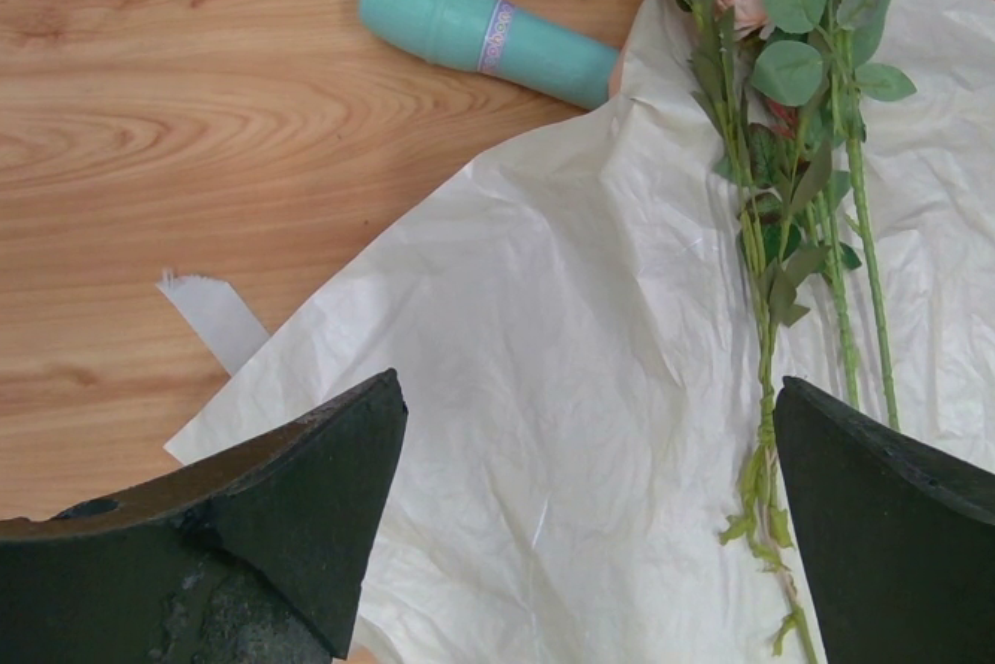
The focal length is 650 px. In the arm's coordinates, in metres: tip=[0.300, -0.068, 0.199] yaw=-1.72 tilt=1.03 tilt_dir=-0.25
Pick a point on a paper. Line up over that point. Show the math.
Paper: at (542, 297)
Where the gripper would land: (532, 392)
Offset right in the picture ~ 0.002 m
Offset up in the picture ~ 0.042 m
Picture right, in the arm's axes = (cos(yaw), sin(yaw)) = (cos(-1.72), sin(-1.72)) = (-0.149, -0.989)
Picture up, in the arm's axes = (-sin(yaw), cos(yaw)) = (0.989, -0.149)
Move = offset right * picture right + offset up * picture up = 0.002 * (-0.149, -0.989) + 0.042 * (0.989, -0.149) = (0.041, -0.008) m
Target = tip + move = (0.300, -0.068) + (0.041, -0.008) = (0.341, -0.076) m
Distance to move = sqrt(0.041**2 + (-0.008)**2) = 0.042 m
Already lined up (within 0.02 m)? 0.042 >= 0.02, so no
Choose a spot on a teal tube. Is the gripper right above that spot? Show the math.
Teal tube: at (431, 11)
Where the gripper would land: (532, 392)
Offset right in the picture ~ -0.053 m
Offset up in the picture ~ 0.176 m
Picture right, in the arm's axes = (cos(yaw), sin(yaw)) = (cos(-1.72), sin(-1.72)) = (-0.149, -0.989)
Picture up, in the arm's axes = (-sin(yaw), cos(yaw)) = (0.989, -0.149)
Move = offset right * picture right + offset up * picture up = -0.053 * (-0.149, -0.989) + 0.176 * (0.989, -0.149) = (0.182, 0.026) m
Target = tip + move = (0.300, -0.068) + (0.182, 0.026) = (0.482, -0.042) m
Distance to move = sqrt(0.182**2 + 0.026**2) = 0.184 m
Lined up (within 0.02 m)? 0.184 >= 0.02, so no
